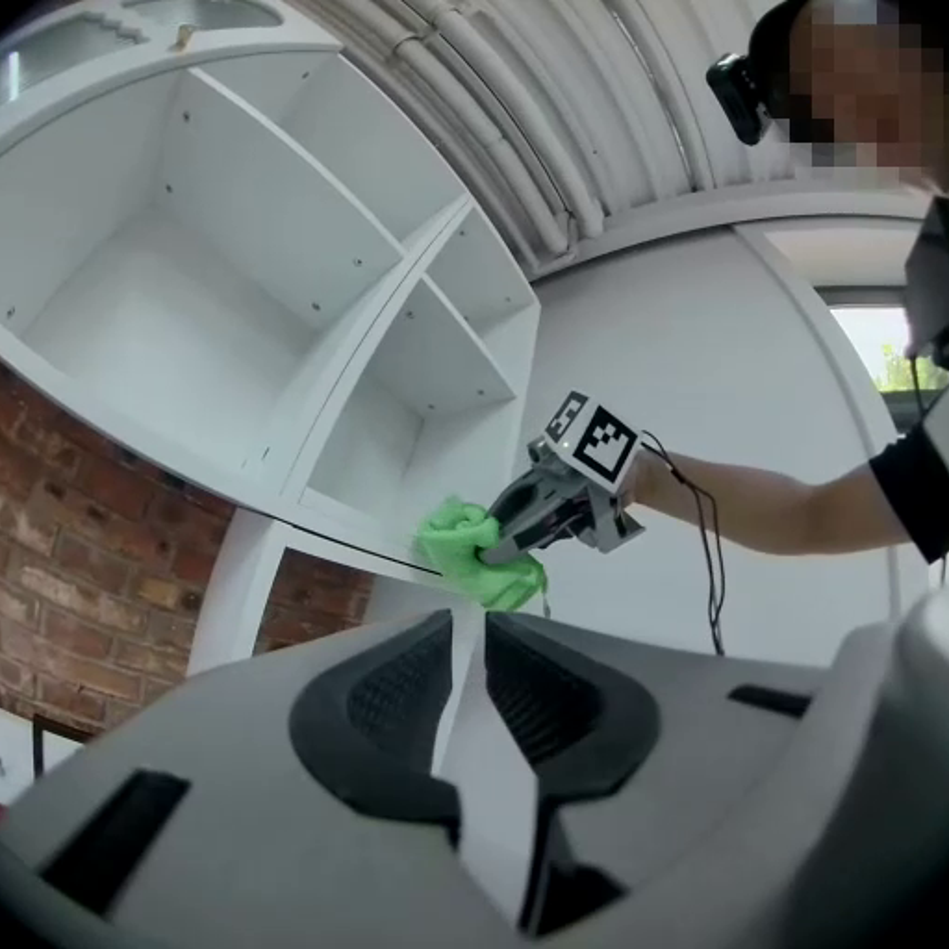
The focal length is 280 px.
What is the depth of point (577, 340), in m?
0.99
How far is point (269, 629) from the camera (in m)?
0.40
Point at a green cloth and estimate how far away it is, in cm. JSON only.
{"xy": [462, 529], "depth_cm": 25.1}
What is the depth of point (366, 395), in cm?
51.9
